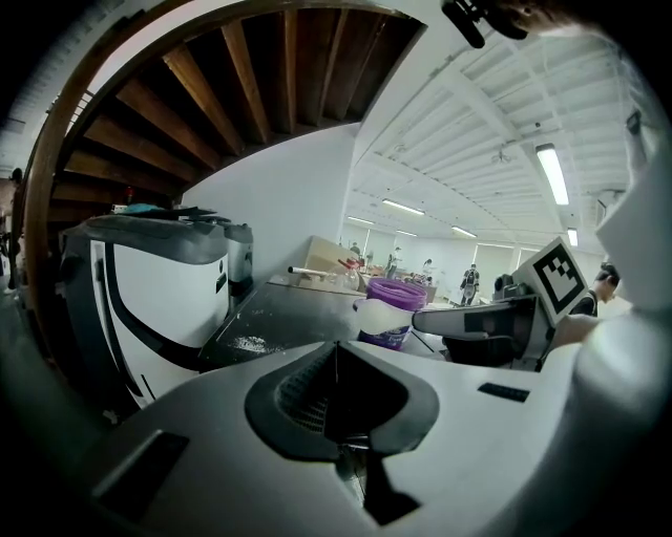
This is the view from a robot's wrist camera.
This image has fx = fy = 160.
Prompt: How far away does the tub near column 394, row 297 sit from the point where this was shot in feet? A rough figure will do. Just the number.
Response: 1

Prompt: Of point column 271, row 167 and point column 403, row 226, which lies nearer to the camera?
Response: point column 271, row 167

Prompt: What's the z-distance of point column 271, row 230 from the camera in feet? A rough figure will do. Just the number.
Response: 5

